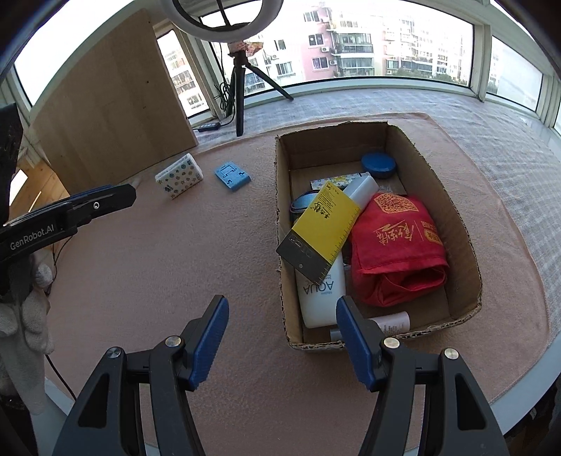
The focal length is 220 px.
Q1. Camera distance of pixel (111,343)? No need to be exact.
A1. Depth: 0.23 metres.

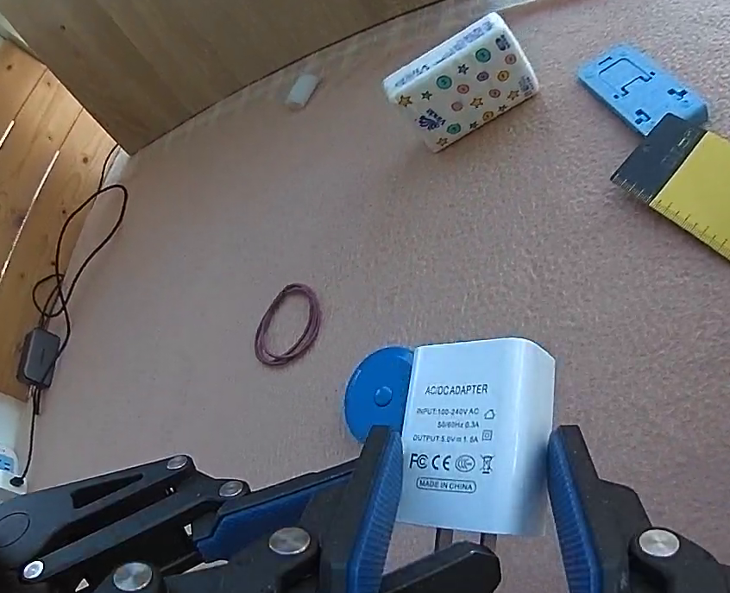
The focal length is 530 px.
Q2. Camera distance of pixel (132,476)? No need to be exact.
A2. Depth: 0.14 metres.

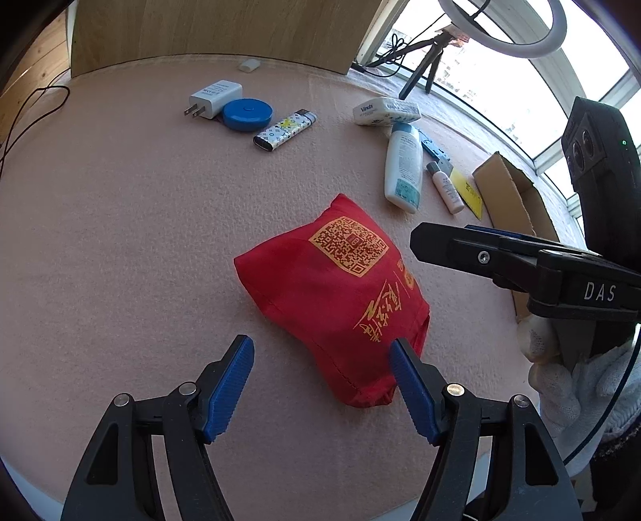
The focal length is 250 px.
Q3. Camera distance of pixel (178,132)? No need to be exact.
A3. Depth: 0.18 metres.

